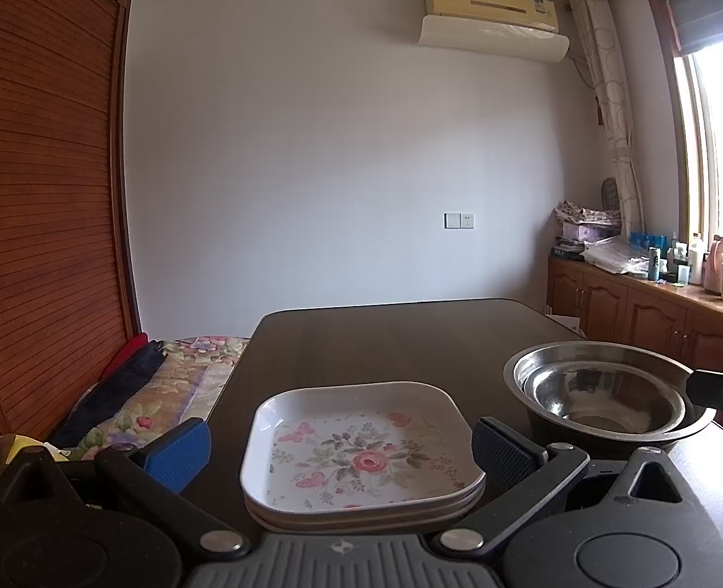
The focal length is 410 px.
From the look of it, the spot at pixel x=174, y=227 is 2.05 meters from the camera.
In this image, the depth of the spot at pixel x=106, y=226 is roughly 1.06 meters.
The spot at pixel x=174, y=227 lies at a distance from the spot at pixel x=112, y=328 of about 1.11 meters.
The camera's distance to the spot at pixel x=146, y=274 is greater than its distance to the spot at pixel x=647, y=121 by 0.50 meters.
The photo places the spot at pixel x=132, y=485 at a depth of 0.07 meters.
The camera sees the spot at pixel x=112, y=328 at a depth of 1.08 meters.
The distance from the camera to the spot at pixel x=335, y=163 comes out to 2.05 meters.
